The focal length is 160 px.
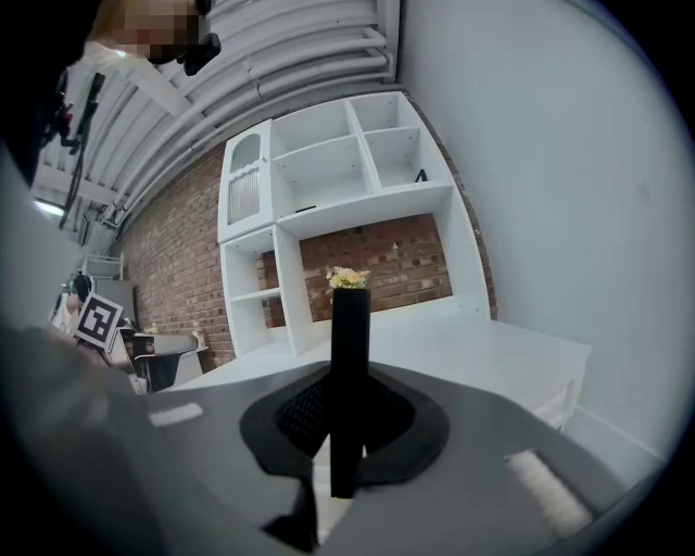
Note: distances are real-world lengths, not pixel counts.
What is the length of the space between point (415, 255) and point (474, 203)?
0.498 meters

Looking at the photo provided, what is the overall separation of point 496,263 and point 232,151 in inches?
59.78

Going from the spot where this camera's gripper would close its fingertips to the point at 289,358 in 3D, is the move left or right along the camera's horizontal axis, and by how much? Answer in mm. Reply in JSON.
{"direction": "left", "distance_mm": 197}

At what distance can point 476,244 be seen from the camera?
18.67 inches

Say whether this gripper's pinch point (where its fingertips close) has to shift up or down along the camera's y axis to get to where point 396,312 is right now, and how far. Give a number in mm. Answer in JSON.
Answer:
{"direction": "down", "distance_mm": 104}

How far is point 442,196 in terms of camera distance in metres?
0.566

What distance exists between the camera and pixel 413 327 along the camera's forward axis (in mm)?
626

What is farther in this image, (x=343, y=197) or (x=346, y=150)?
(x=343, y=197)

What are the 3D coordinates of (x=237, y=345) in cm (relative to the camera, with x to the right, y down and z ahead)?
(-45.1, 28.0, 56.6)

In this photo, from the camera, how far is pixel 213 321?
921mm

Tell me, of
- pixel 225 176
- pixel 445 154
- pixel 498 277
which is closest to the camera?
pixel 225 176

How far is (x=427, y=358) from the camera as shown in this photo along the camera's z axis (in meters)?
0.358

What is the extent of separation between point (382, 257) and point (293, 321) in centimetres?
52.5

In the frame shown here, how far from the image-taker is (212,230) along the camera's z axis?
0.962m

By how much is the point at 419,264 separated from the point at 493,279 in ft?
1.511

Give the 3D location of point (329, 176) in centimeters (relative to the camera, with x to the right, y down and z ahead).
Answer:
(-9.6, -53.8, 78.6)

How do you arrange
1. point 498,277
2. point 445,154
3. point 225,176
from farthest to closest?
point 445,154 → point 498,277 → point 225,176

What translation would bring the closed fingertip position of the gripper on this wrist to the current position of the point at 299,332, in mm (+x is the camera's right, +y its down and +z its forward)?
(-178, 159, 486)

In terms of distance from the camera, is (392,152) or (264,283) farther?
(264,283)

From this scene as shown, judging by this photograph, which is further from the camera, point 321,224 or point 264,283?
point 264,283

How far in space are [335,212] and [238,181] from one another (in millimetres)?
494

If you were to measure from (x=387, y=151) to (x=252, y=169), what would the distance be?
628 mm

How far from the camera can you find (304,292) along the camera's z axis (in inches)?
28.79

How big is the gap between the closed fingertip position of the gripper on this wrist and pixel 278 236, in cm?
57.9

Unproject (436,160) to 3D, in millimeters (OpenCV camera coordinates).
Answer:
(352, -468, 523)

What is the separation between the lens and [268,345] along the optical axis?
2.268ft

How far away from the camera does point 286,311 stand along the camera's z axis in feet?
1.779
